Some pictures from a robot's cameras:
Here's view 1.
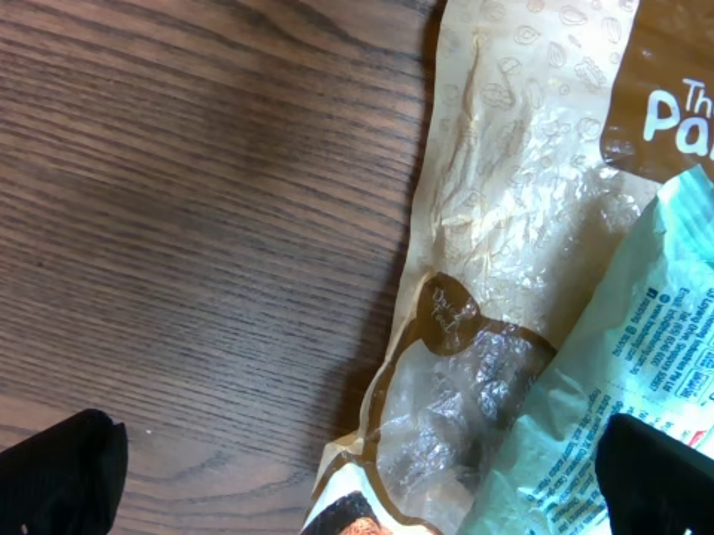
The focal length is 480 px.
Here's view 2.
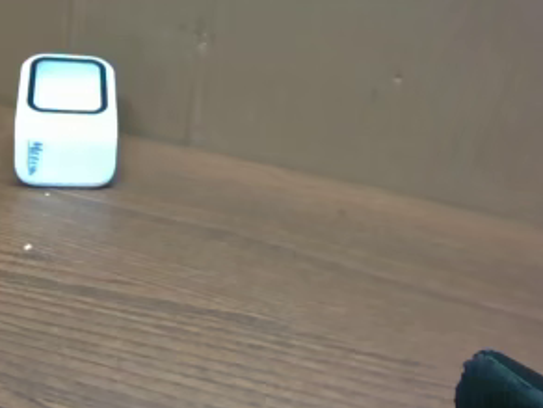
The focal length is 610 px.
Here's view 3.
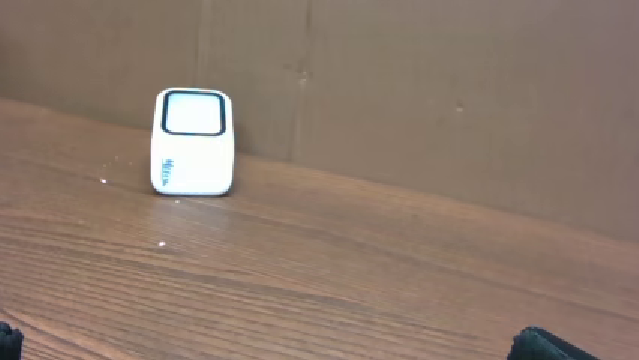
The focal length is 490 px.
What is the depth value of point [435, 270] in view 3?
Point [435, 270] in view 3 sits about 47 cm away.
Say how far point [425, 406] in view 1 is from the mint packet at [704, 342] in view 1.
The distance is about 8 cm.
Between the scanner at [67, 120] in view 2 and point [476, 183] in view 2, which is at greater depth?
Point [476, 183] in view 2.
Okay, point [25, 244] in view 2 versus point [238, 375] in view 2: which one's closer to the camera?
Point [238, 375] in view 2 is nearer the lens.
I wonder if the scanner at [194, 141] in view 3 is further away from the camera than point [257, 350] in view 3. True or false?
true
